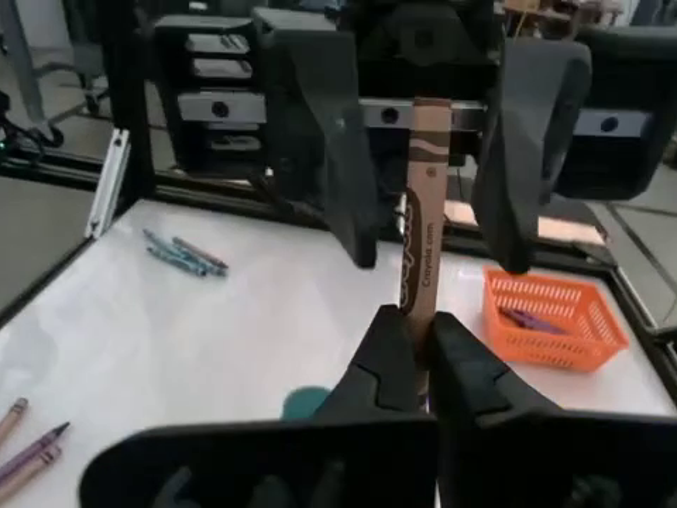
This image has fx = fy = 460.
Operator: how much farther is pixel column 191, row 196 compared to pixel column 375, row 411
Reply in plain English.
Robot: Roughly 64.7 centimeters farther from the camera.
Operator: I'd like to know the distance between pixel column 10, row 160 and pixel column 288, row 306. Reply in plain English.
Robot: I'd say 51.6 centimeters.
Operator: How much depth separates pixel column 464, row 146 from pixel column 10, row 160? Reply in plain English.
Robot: 53.7 centimeters farther.
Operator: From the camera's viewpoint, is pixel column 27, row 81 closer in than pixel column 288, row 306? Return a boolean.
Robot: False
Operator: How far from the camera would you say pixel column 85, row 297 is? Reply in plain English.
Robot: 52.9 centimeters.
